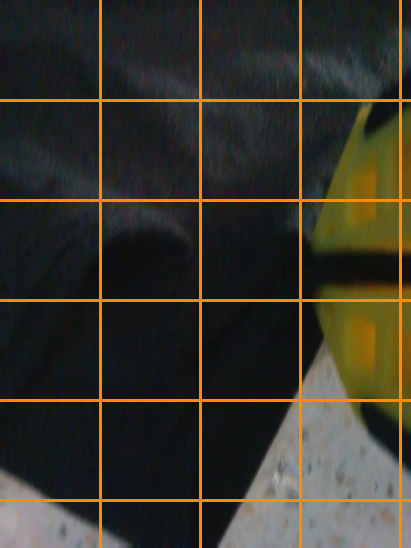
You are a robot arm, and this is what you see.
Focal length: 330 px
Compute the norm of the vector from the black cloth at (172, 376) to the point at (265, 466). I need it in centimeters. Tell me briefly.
Roughly 3.1 cm in a straight line.
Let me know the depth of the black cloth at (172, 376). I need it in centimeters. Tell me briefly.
Close to 8.4 cm.
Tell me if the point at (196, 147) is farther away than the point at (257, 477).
yes
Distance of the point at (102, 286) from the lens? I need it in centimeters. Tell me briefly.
8.6 cm, roughly.
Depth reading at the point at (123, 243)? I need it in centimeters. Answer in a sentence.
The camera is 8.7 cm from the point at (123, 243).
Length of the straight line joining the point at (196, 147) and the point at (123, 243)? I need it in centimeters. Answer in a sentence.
I'd say 3.9 cm.
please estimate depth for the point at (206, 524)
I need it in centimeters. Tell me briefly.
7.7 cm, roughly.
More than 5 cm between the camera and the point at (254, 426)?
yes
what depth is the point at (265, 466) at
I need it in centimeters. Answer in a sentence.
The point at (265, 466) sits about 8.1 cm away.
